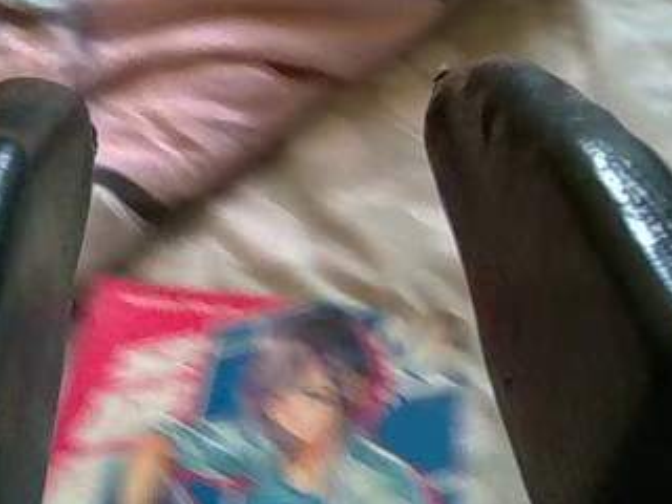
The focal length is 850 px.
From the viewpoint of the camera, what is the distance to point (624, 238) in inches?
2.53

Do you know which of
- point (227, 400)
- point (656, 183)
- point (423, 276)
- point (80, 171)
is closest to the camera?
point (656, 183)

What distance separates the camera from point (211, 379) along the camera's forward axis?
0.32m

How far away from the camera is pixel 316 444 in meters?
0.30

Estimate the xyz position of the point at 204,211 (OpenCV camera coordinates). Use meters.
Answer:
(-0.060, -0.019, 0.375)

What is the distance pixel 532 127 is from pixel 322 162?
1.071 ft

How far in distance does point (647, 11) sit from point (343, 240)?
24.2cm

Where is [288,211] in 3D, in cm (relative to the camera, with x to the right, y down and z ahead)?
(-2.2, -1.9, 37.9)

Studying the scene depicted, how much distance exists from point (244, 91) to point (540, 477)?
1.081ft

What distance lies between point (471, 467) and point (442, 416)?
0.02 meters

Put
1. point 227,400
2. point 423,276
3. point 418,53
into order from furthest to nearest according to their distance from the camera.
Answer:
point 418,53
point 423,276
point 227,400

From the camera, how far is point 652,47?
1.519 feet

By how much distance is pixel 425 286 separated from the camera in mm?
356

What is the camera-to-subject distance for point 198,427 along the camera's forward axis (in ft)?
0.99

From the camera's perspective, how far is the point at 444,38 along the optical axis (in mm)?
459

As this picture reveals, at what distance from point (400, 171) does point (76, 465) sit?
0.20 m

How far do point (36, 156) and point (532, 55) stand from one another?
41.8 centimetres

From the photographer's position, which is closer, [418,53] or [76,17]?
[76,17]

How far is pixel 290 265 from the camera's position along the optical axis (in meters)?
0.36

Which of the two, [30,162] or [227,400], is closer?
[30,162]

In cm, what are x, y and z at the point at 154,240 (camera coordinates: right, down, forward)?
(-8.0, -0.5, 36.1)

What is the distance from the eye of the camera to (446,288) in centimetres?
35.6

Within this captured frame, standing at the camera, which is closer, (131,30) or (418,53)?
(131,30)
